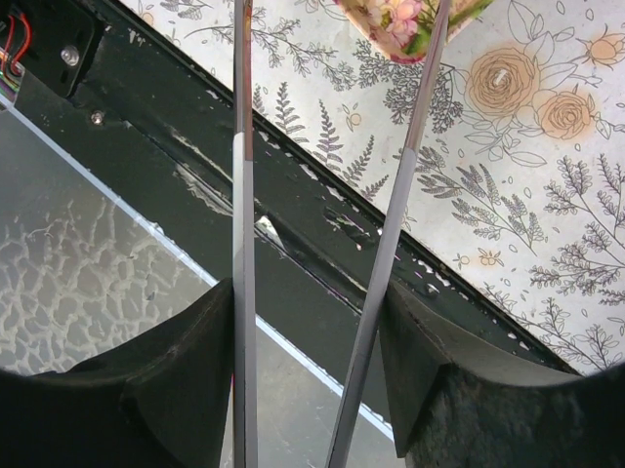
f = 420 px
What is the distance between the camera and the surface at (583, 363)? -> The surface at (583, 363) sits about 27.5 centimeters away.
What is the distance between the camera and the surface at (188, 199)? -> The surface at (188, 199) sits about 33.2 centimeters away.
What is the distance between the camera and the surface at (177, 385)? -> The surface at (177, 385) sits about 8.1 centimeters away.
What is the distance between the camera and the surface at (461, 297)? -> The surface at (461, 297) sits about 28.9 centimeters away.
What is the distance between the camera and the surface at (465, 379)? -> The surface at (465, 379) sits about 6.7 centimeters away.
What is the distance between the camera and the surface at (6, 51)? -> The surface at (6, 51) sits about 33.9 centimeters away.
